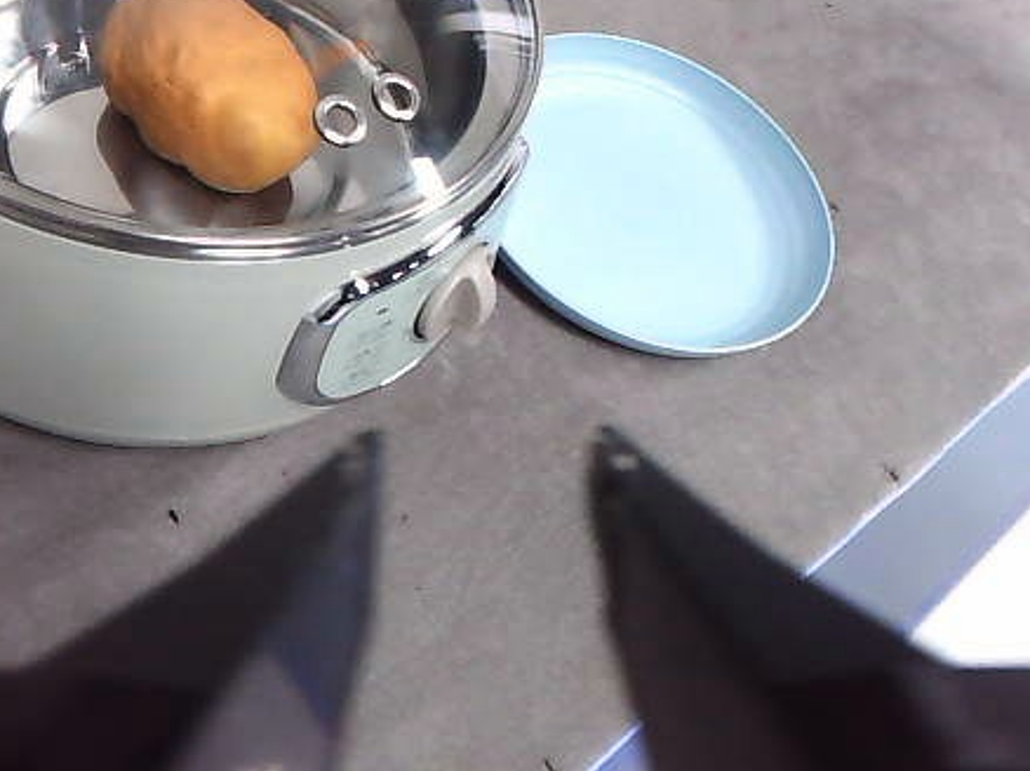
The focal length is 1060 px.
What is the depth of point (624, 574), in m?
0.113
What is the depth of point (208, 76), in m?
0.371
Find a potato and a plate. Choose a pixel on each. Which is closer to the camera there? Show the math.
Potato: pixel (212, 81), depth ≈ 37.1 cm
Plate: pixel (671, 217), depth ≈ 54.3 cm
Comparison: 37.1 < 54.3
Closer to the camera: potato
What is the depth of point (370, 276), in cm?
32.6
